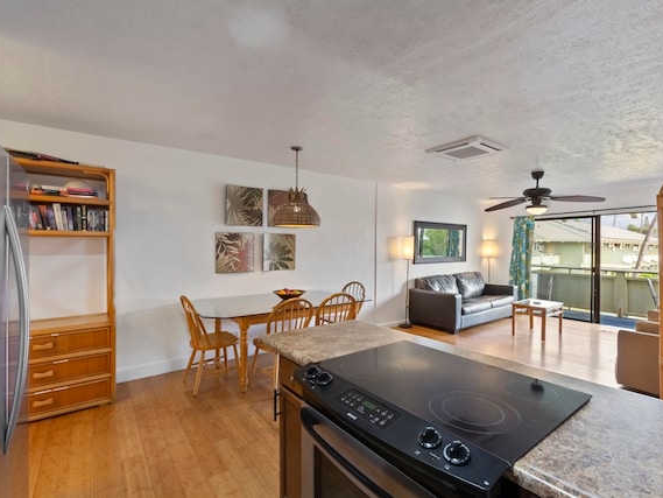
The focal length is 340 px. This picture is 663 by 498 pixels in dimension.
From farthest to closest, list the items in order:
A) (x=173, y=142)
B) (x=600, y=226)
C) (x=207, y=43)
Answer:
(x=600, y=226)
(x=173, y=142)
(x=207, y=43)

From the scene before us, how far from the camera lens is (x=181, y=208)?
3597 mm

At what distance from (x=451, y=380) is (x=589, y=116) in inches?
96.1

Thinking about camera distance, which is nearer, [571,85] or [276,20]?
[276,20]

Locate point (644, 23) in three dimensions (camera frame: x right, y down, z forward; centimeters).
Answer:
(138, -99, 145)

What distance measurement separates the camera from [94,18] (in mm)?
1558

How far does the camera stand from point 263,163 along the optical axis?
409 centimetres

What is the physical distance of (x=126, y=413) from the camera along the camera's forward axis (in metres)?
2.72

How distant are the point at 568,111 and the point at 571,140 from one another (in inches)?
31.5

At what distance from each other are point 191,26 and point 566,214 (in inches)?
264

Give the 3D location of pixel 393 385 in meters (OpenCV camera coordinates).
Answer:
(0.21, 0.46, 1.14)

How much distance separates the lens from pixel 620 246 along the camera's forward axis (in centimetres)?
573

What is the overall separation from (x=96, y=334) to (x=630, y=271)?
7.56 metres

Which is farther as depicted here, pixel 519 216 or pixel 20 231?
pixel 519 216

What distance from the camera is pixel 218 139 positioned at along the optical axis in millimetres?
3231

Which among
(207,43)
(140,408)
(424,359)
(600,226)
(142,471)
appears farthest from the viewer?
(600,226)

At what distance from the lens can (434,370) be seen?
4.23 ft

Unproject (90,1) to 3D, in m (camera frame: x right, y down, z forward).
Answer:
(-1.02, -1.04, 1.46)

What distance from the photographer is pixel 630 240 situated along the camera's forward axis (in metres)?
5.67

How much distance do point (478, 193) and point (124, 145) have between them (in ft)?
17.8

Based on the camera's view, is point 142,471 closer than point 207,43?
No

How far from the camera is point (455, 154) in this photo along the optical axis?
3.45 m

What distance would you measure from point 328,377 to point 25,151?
3.24m
